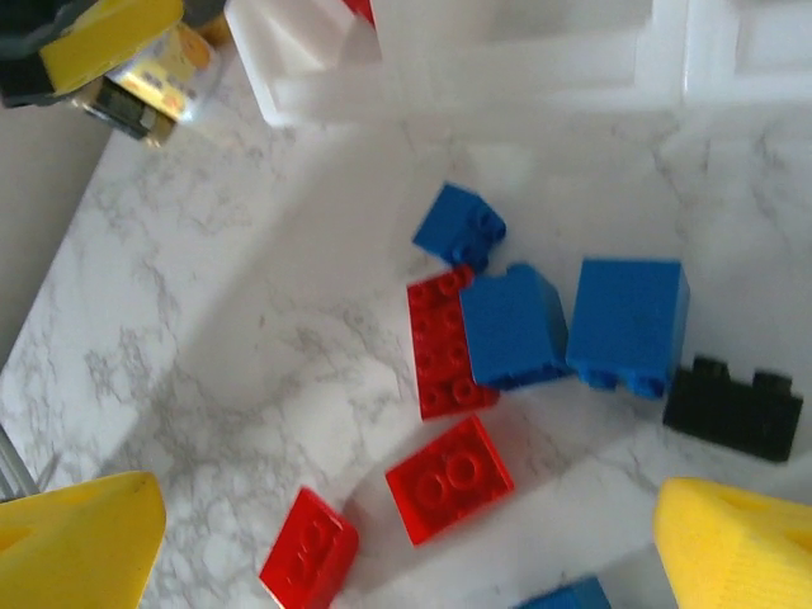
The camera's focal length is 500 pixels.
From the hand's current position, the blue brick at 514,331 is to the right.
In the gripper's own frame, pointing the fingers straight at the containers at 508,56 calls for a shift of 0.040 m right and 0.081 m up.
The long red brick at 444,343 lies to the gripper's right.
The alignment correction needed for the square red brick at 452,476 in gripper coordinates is 0.017 m right and 0.069 m down.
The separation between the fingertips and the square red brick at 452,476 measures 0.107 m.
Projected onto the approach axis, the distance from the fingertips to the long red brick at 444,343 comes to 0.119 m.
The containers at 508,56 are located 0.186 m from the end effector's fingertips.
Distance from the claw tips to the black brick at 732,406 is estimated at 0.105 m.
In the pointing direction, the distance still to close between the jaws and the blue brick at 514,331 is 0.095 m.
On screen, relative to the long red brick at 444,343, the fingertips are lower.
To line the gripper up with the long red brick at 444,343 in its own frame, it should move 0.015 m right and 0.031 m down.
